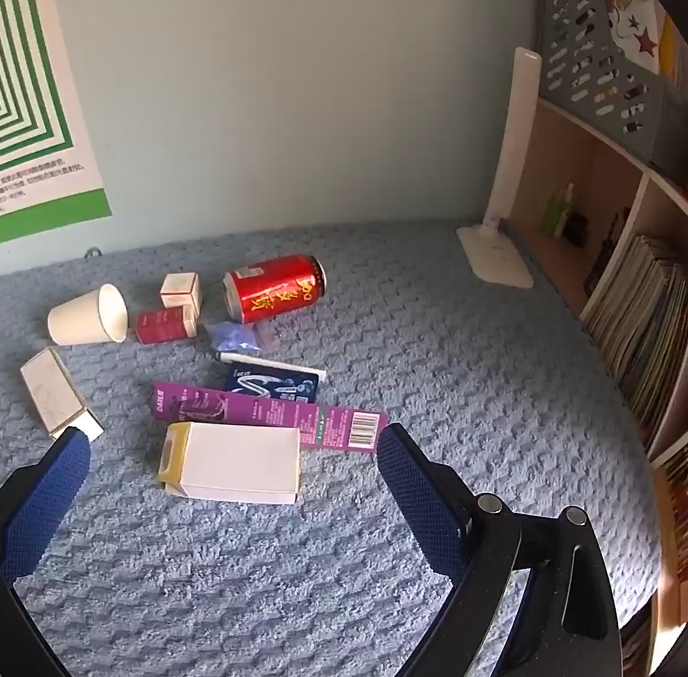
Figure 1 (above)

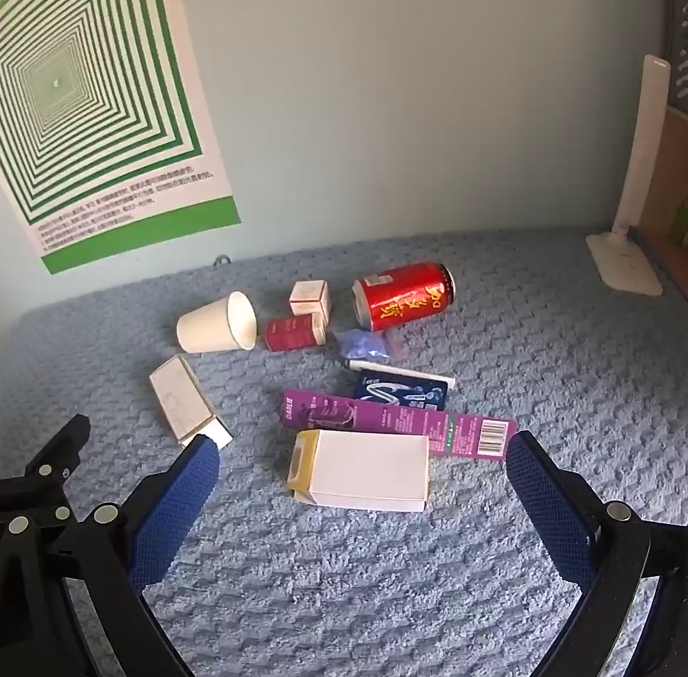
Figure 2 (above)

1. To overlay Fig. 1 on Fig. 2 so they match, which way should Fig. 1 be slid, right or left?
right
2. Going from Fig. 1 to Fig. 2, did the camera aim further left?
yes
